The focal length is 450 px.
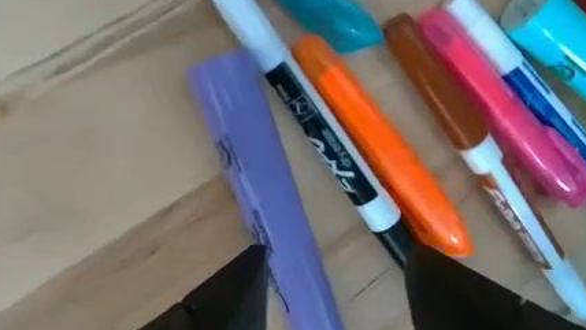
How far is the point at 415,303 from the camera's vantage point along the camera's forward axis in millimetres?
96

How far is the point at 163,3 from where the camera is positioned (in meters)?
0.120

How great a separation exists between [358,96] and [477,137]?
1.67 inches

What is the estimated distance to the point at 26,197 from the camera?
0.118 m

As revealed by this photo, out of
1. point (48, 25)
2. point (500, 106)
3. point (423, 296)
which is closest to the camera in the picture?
point (423, 296)

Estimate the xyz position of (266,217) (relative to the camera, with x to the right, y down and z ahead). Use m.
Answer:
(-0.007, 0.014, 0.122)

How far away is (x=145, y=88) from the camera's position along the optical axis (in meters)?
0.122

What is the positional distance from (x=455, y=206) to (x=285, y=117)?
6.7 cm

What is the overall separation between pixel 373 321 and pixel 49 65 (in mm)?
126

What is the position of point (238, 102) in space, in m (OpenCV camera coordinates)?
(-0.014, -0.016, 0.115)

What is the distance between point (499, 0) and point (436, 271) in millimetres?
99

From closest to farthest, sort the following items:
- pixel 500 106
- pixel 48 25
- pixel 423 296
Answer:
pixel 423 296 < pixel 48 25 < pixel 500 106

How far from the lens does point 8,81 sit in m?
0.113

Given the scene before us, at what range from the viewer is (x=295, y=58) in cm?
12.7

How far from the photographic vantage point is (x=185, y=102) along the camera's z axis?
0.125m

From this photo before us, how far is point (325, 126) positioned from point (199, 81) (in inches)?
1.43

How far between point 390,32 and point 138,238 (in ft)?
0.314

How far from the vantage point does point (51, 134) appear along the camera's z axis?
0.118m

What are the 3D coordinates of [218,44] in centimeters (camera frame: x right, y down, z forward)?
(-2.1, -3.3, 12.5)

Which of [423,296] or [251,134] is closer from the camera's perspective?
[423,296]

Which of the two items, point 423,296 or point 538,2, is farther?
point 538,2

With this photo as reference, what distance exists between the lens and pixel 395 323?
154 mm
